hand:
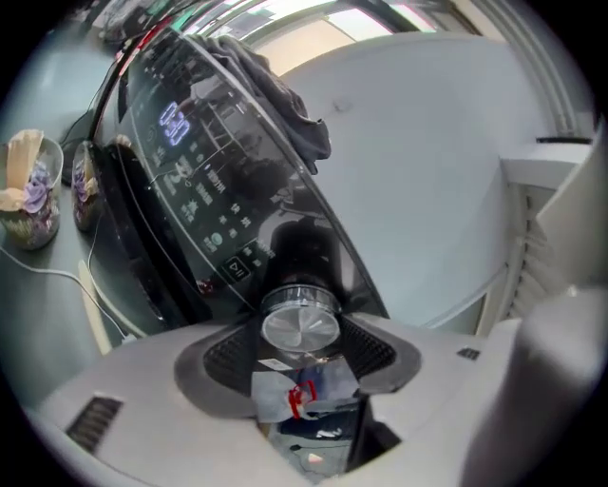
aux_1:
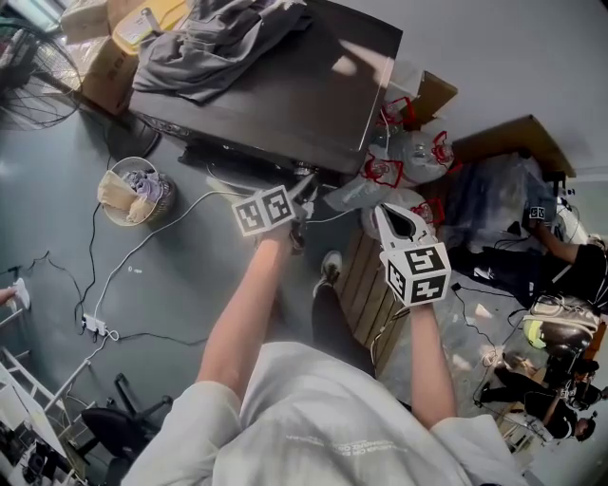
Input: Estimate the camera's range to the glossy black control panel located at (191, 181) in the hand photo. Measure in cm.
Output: 7.6 cm.
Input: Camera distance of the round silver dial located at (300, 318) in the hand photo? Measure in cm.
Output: 8.8 cm.
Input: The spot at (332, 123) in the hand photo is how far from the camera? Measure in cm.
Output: 64.3 cm.
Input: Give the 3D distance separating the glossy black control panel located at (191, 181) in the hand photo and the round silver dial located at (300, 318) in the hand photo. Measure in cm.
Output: 11.6 cm.
